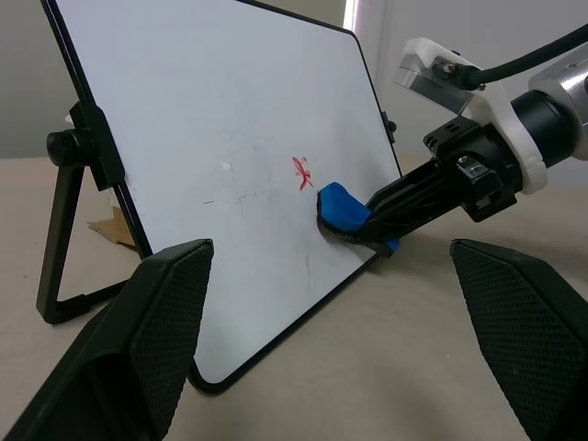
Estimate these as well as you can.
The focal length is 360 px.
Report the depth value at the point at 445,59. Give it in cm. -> approximately 19.5 centimeters
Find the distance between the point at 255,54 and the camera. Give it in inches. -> approximately 9.2 inches
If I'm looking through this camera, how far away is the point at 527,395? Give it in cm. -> approximately 7.1 centimeters
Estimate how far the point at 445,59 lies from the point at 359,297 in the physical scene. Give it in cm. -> approximately 15.7 centimeters
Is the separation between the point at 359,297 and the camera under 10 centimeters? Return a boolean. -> false
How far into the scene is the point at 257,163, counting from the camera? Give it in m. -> approximately 0.217 meters
